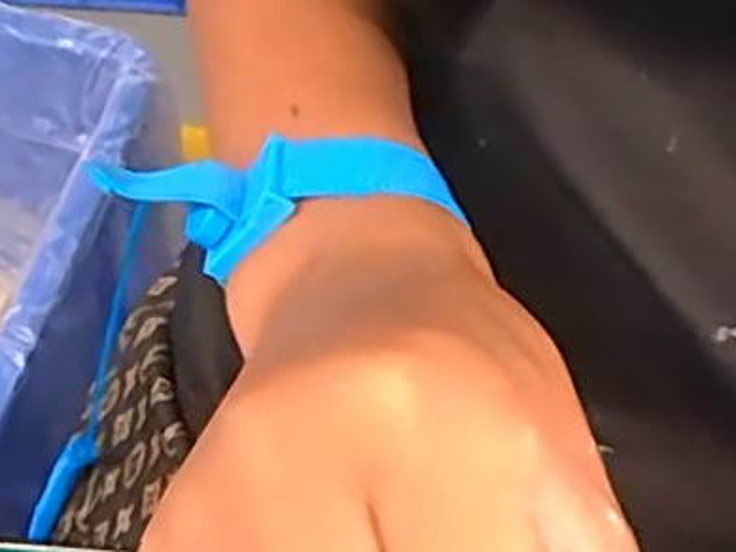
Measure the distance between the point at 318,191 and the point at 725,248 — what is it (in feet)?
0.32

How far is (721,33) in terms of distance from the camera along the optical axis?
0.808 feet

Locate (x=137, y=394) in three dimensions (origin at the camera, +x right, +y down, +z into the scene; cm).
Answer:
(-8.9, 4.5, 40.7)

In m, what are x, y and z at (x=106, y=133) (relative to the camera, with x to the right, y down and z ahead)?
(-0.133, -0.072, 0.541)

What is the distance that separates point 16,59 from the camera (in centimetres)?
59.1

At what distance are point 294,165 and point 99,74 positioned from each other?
1.219 ft

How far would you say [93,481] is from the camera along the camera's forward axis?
1.381ft

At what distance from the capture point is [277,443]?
0.15 m

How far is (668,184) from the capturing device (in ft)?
0.86

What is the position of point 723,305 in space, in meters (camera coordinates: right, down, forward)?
(0.080, 0.007, 0.252)

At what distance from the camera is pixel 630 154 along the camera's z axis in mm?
267

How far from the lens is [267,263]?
0.24m

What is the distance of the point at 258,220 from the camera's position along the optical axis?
0.785 feet

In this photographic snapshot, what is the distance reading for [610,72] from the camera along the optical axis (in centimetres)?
27.0
